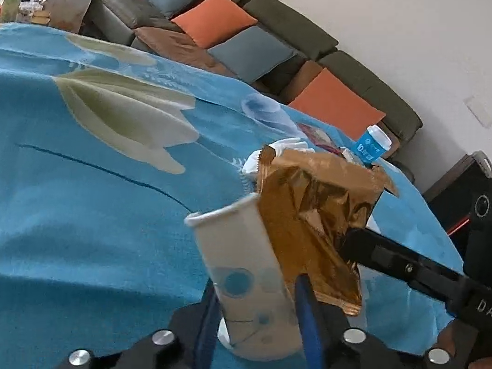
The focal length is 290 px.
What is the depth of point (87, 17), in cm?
153.8
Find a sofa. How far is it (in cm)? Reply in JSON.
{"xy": [294, 23], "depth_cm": 161.8}
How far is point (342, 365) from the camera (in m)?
0.067
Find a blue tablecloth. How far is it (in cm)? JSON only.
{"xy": [22, 214], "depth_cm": 10.4}
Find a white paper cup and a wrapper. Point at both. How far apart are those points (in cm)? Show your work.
White paper cup: at (240, 269), depth ≈ 10.5 cm
Wrapper: at (310, 218), depth ≈ 15.1 cm
Difference in the image plane ≈ 3.9 cm
Depth difference = 15.1 − 10.5 = 4.6 cm
Distance = √(difference in the image plane² + depth difference²) = √(3.9² + 4.6²) = 6.0 cm
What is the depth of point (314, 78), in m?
1.493
